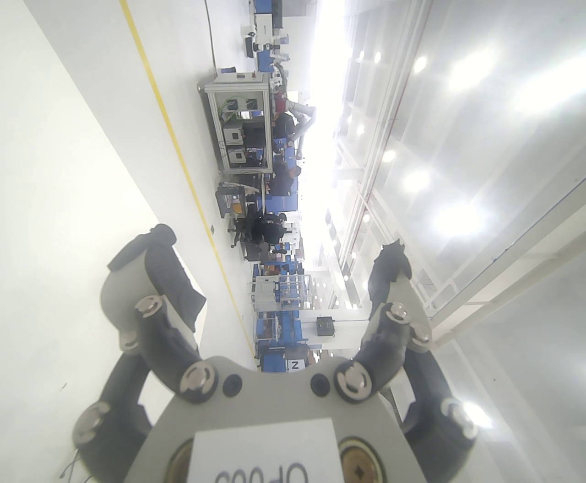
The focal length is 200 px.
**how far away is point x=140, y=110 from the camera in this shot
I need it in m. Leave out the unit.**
1.56

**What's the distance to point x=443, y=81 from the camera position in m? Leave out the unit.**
3.57

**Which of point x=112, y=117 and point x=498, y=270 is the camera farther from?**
point x=498, y=270

